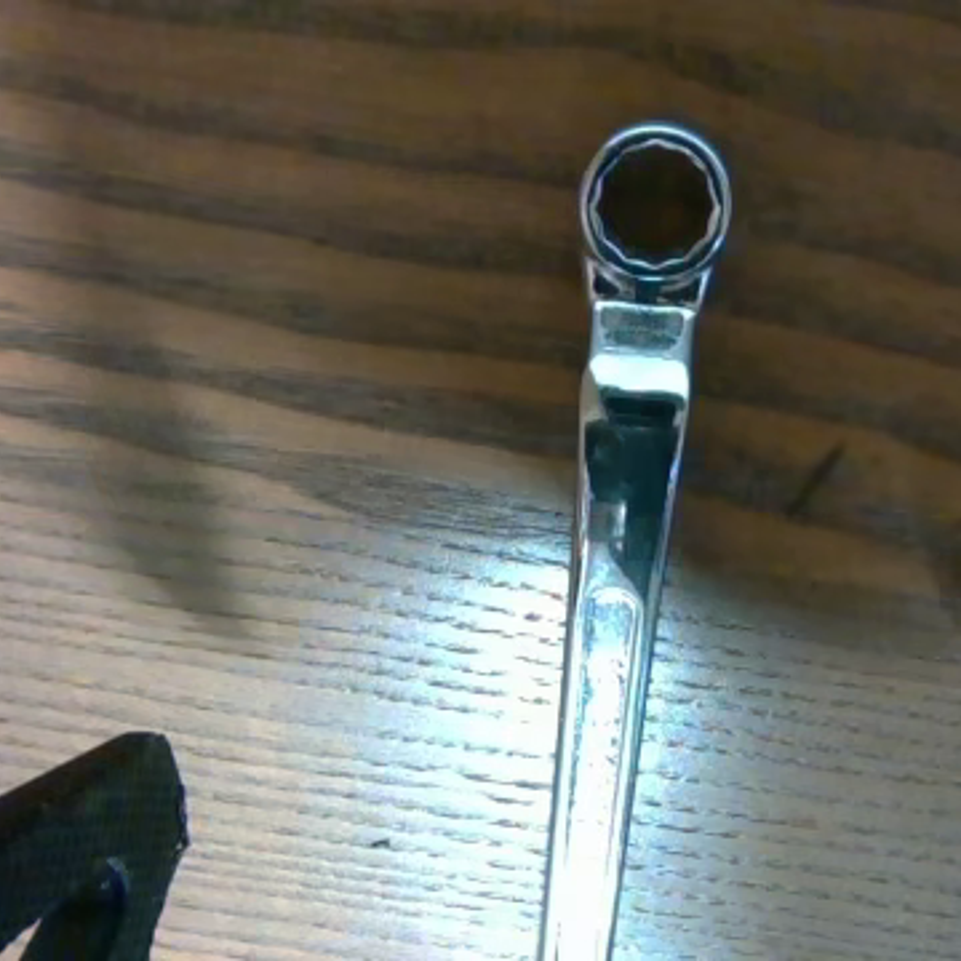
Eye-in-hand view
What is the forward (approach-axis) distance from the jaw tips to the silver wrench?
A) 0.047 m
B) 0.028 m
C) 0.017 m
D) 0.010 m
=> B
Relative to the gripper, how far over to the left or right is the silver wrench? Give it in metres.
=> 0.007 m right.
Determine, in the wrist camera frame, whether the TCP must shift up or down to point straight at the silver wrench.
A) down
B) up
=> B
